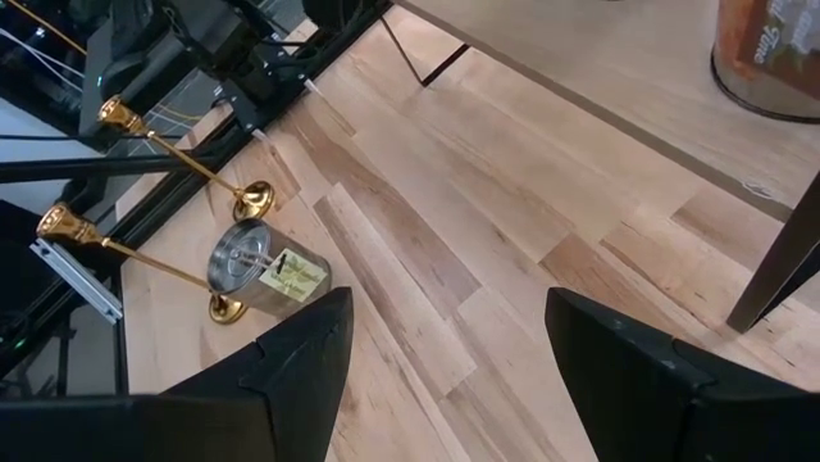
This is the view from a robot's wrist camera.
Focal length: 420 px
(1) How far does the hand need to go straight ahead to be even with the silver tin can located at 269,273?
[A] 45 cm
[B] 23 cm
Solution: B
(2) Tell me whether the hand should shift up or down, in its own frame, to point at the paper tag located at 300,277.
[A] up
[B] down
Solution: B
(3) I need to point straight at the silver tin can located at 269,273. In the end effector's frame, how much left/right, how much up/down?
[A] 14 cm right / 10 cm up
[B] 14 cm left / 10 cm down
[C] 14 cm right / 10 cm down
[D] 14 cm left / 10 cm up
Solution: B
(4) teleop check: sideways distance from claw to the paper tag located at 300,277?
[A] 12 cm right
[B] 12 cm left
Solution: B
